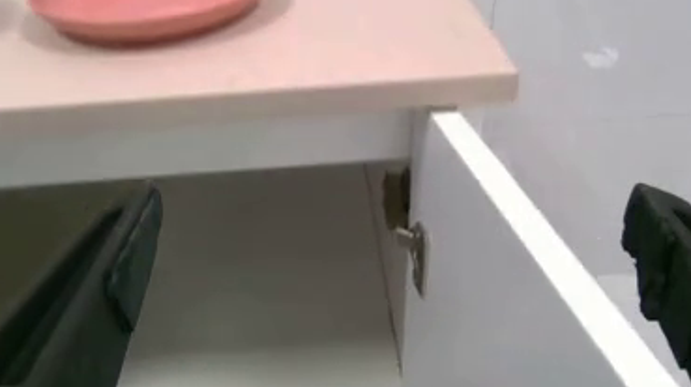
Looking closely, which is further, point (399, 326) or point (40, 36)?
point (399, 326)

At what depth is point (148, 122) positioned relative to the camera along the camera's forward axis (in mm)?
342

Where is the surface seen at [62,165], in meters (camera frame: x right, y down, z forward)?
(-0.172, -0.017, 0.370)

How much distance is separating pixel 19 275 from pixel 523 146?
2.841 ft

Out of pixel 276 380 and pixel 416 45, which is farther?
pixel 276 380

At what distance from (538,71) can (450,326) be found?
2.570 feet

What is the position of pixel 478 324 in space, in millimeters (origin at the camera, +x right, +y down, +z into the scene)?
(73, 73, 332)

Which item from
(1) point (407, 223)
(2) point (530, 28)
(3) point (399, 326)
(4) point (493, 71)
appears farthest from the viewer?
(2) point (530, 28)

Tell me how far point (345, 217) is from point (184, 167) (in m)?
0.42

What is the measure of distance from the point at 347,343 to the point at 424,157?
328 millimetres

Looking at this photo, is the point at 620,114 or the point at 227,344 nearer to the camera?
the point at 227,344

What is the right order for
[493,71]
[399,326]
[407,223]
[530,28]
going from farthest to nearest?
[530,28] > [399,326] > [407,223] > [493,71]

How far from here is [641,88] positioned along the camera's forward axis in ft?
3.61

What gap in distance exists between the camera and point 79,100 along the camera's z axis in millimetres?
338

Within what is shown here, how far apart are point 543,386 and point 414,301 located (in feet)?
0.65

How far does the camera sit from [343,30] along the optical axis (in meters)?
0.40

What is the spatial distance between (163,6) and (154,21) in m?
0.08

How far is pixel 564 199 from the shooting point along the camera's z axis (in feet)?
4.10

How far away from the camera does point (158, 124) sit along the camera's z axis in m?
0.34

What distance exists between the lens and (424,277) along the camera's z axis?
0.42 metres

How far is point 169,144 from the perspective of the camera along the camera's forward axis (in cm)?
36.8

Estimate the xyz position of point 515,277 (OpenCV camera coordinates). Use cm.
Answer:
(7.7, 3.9, 27.4)

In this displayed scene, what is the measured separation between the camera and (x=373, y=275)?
0.71 meters
